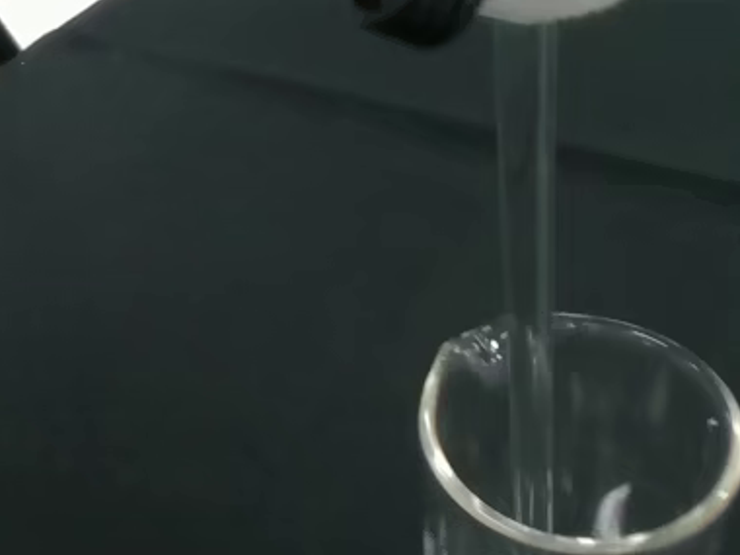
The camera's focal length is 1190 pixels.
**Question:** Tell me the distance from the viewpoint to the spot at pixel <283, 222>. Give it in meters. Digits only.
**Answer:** 0.463

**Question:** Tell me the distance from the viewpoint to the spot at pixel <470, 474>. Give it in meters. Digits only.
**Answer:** 0.268

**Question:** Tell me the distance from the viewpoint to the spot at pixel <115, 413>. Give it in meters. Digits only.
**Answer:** 0.383

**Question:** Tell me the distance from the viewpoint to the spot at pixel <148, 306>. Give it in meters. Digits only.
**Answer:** 0.425

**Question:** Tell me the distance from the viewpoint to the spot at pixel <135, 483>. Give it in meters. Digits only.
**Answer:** 0.360

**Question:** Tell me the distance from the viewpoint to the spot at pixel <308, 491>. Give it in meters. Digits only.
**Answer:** 0.356

